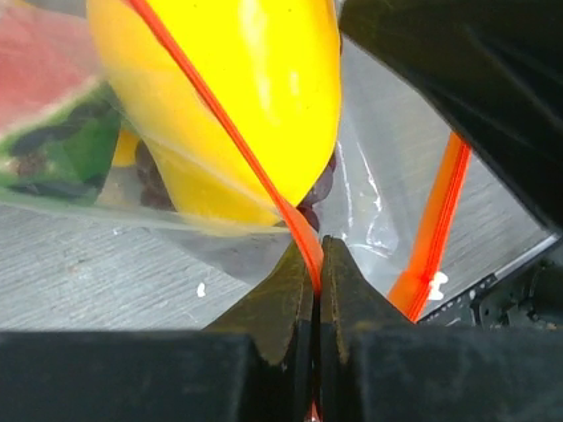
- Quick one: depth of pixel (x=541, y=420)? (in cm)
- 3.0 cm
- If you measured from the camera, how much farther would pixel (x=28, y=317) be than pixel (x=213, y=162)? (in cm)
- 16.2 cm
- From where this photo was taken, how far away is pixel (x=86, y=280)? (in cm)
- 32.7 cm
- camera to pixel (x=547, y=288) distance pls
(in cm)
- 52.1 cm
